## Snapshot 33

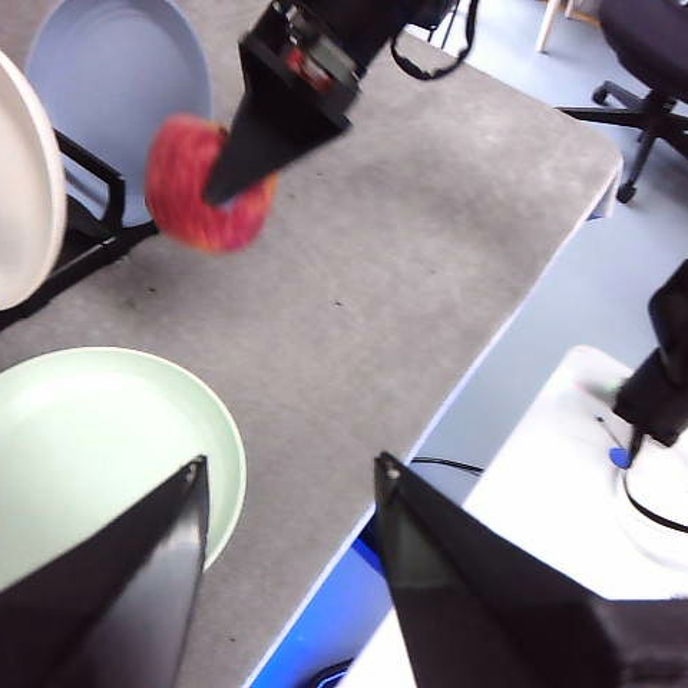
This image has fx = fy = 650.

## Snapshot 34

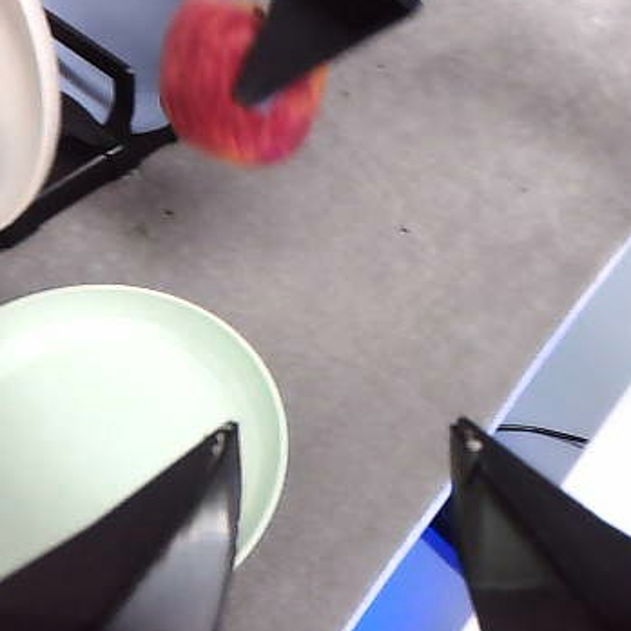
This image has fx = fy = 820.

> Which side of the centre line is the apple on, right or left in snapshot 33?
left
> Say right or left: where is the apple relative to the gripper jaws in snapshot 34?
left
